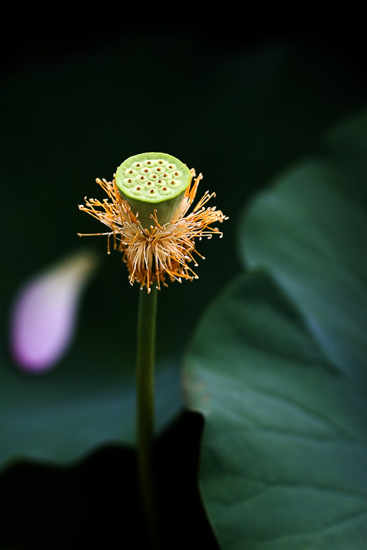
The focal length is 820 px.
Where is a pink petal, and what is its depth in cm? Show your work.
Pixel: (49, 312)
Edges: (21, 368), (79, 251)
Size in pixels = √((79 - 21)² + (368 - 251)²) = 131 px
Physical size ≈ 8.5 cm
Distance = focal length × physical size / size in pixels = 820 × 8.5 / 131 = 53.2 cm
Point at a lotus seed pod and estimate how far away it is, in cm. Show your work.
Pixel: (153, 185)
Edges: (130, 157), (174, 213)
Size in pixels = √((174 - 130)² + (213 - 157)²) = 71 px
Physical size ≈ 2.7 cm
Distance = focal length × physical size / size in pixels = 820 × 2.7 / 71 = 31.2 cm
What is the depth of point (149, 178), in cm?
30.2
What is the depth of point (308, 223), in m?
0.445
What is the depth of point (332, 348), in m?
0.399
